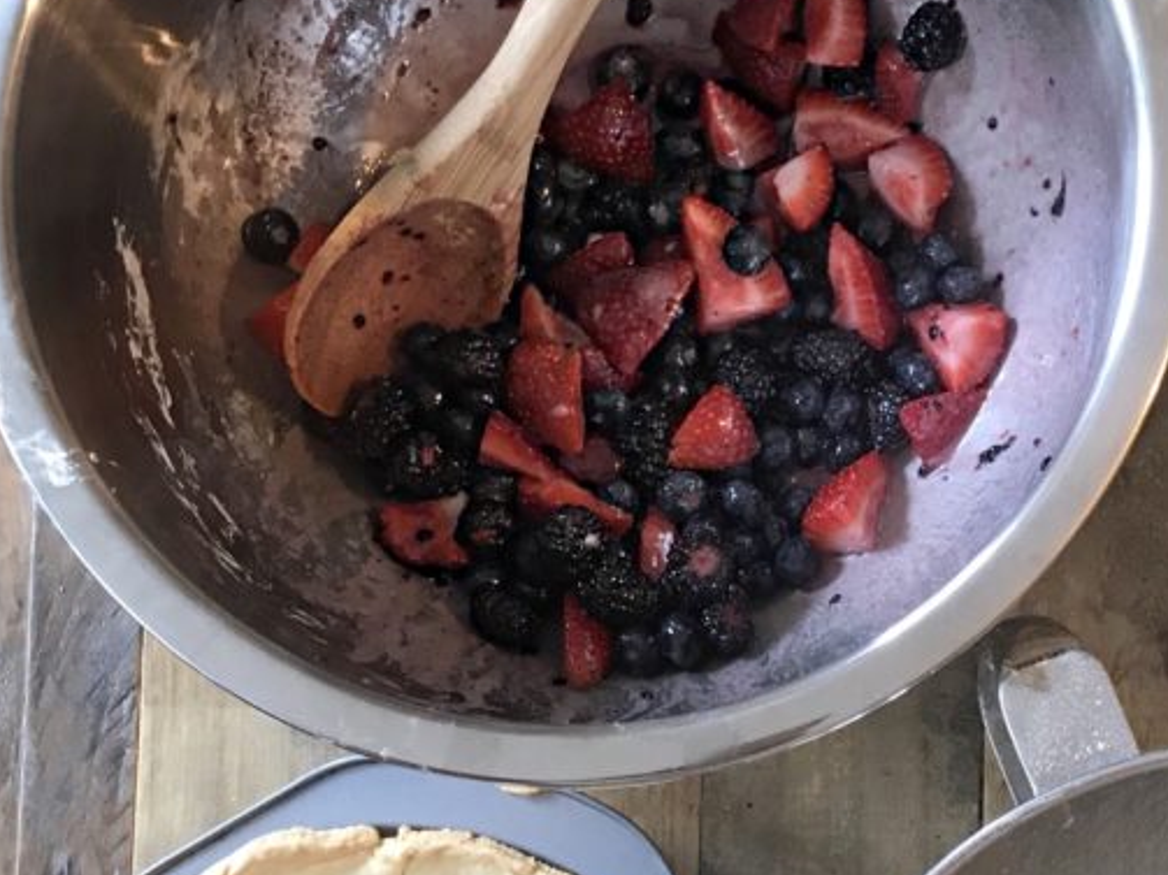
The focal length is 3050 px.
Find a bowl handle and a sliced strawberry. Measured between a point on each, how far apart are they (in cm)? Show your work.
Bowl handle: at (1048, 709), depth: about 66.0 cm
Sliced strawberry: at (542, 476), depth: about 67.0 cm
Difference across the image: about 12.2 cm
Depth difference = 67.0 - 66.0 = 1.0 cm
Distance = sqrt(difference across the image^2 + depth difference^2) = sqrt(12.2^2 + 1.0^2) = 12.2 cm
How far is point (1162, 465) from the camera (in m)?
0.729
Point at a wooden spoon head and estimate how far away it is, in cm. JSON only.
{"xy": [393, 293], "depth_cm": 66.1}
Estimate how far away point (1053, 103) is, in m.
0.650
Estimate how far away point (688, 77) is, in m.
0.687
